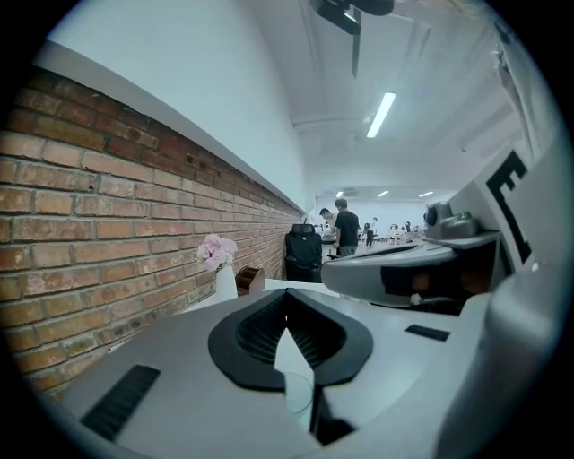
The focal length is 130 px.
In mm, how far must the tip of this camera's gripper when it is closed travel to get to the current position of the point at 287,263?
1595

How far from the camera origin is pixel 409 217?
144.43 inches

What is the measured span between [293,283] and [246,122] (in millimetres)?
959

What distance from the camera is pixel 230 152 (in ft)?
1.79

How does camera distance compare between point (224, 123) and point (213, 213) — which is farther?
point (213, 213)

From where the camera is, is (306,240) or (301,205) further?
(301,205)

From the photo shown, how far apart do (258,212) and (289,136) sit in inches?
50.46

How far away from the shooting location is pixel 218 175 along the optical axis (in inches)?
25.46

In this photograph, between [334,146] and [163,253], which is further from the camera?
[334,146]

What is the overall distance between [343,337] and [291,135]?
221.4cm

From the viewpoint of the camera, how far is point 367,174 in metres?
2.92

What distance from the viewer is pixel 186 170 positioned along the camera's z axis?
45.5 cm

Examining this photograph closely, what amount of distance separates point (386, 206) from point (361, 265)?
5146 millimetres

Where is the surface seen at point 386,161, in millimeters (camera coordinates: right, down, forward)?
(2516, -1591, 2694)

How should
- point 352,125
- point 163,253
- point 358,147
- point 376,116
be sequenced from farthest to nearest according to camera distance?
point 358,147, point 352,125, point 376,116, point 163,253

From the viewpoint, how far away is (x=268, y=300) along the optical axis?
0.09 meters

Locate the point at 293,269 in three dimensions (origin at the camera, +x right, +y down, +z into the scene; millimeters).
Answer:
(115, 551, 1650)

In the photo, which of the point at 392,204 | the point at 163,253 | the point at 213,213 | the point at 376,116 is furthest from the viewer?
the point at 392,204

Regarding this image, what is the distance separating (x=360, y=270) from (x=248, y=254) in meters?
0.94

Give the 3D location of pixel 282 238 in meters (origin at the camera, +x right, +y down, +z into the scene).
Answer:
(-0.034, 0.175, 1.787)

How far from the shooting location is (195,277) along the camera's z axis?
49.4 cm

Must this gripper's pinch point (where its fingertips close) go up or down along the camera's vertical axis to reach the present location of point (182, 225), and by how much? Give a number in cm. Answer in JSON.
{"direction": "up", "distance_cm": 5.5}

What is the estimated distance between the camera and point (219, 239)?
427 millimetres

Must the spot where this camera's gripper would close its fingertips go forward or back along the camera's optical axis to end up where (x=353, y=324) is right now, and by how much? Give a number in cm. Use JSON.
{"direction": "back", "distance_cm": 5.5}

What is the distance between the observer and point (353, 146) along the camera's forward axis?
2.73 meters

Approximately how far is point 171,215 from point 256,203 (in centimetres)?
71.8

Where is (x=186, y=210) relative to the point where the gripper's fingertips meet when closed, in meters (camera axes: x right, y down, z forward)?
(-0.401, -0.116, 0.363)
